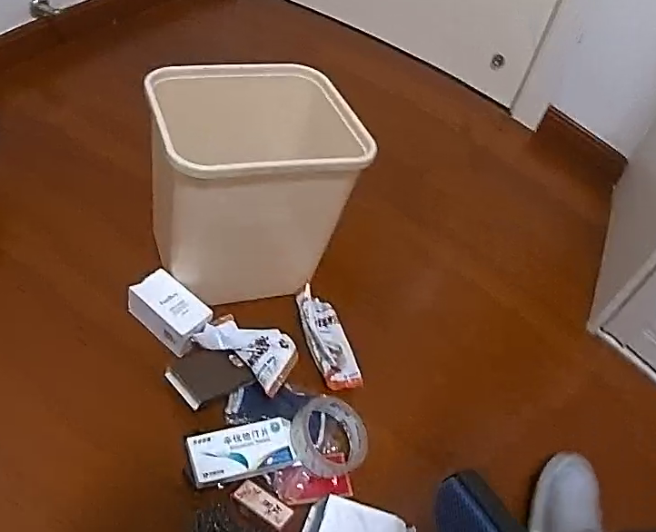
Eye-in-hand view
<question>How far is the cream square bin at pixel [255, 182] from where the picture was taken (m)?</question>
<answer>Around 0.583 metres.</answer>
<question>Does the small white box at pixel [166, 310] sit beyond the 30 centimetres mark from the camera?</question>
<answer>Yes.</answer>
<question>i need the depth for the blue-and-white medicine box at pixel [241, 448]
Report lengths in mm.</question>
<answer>Roughly 546 millimetres.</answer>
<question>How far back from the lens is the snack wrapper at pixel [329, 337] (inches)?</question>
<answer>Approximately 28.9 inches.</answer>
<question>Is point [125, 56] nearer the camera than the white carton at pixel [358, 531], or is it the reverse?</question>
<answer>The white carton at pixel [358, 531] sits closer.</answer>
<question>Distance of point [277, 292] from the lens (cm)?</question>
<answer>The depth is 76.2 centimetres.</answer>
